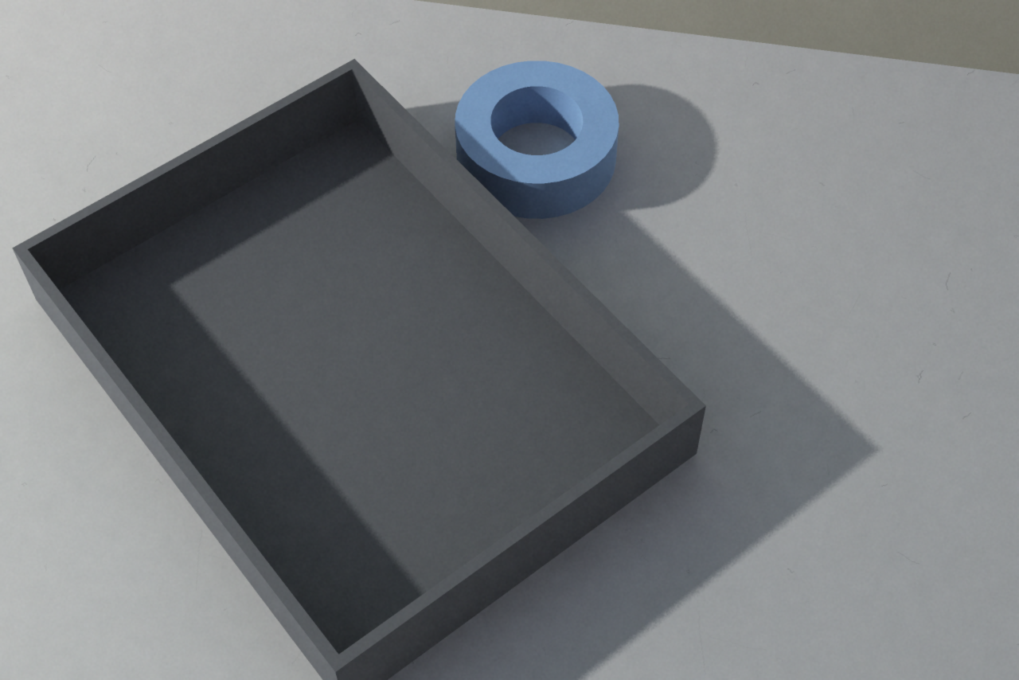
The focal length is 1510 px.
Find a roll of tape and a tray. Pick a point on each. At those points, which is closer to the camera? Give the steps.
Roll of tape: at (542, 103), depth: about 53.7 cm
Tray: at (359, 369), depth: about 48.3 cm
Depths: 48.3 < 53.7
Closer: tray
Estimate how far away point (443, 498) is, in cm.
45.7
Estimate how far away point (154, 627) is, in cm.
43.8
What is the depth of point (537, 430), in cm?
47.0
